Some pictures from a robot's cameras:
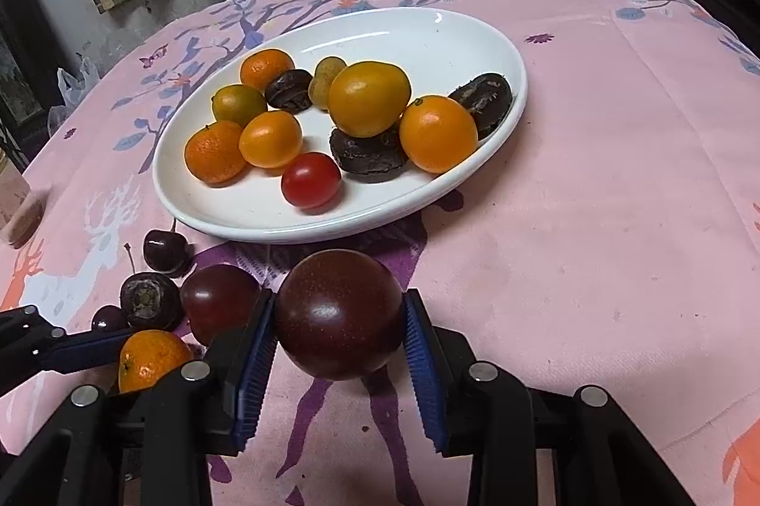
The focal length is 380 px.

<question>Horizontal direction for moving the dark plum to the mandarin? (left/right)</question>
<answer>Left</answer>
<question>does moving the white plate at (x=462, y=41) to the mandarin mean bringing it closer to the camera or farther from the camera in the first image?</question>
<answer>Closer</answer>
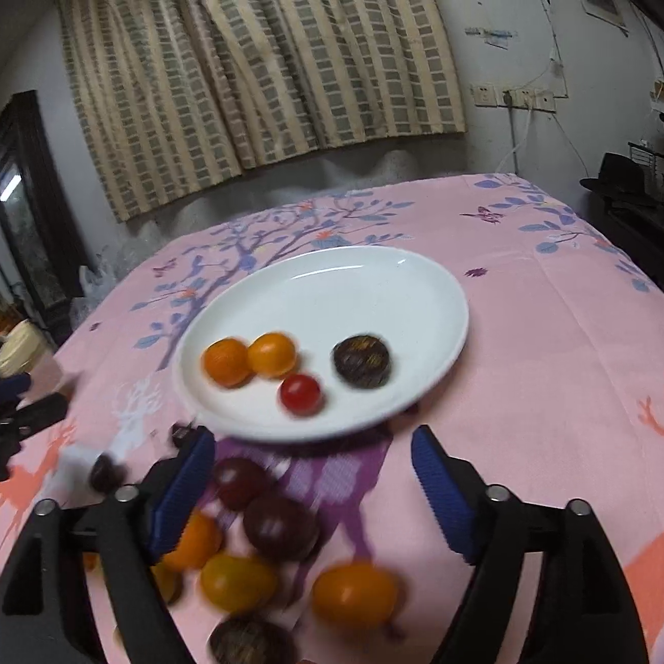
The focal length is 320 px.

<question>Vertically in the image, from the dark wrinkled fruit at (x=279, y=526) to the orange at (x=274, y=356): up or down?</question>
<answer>Up</answer>
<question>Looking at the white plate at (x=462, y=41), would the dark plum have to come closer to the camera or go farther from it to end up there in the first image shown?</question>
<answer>Farther</answer>
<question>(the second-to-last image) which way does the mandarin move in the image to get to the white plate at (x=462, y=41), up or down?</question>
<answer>Up</answer>
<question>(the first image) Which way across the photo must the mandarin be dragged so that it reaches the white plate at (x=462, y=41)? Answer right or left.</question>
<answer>Right</answer>
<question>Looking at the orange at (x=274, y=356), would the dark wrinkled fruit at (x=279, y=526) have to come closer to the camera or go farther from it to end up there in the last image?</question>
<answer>Farther</answer>
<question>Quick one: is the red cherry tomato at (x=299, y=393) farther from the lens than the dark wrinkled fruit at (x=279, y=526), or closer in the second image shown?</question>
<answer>Farther</answer>
